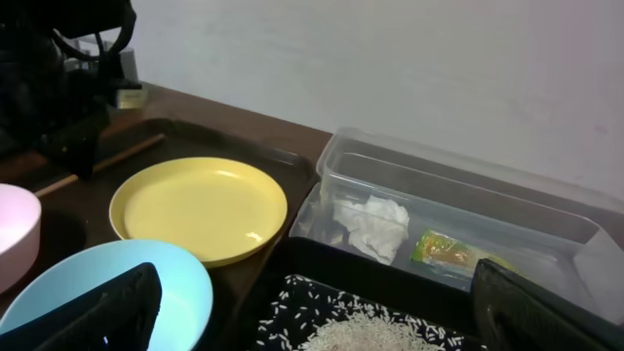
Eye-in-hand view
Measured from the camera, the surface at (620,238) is thirty-three centimetres away.
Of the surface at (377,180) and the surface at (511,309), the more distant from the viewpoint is the surface at (377,180).
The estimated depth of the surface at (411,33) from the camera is fifty-two centimetres.
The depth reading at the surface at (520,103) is fifty-one centimetres.
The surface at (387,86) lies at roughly fifty-six centimetres from the camera.
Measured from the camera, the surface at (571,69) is forty-seven centimetres away.
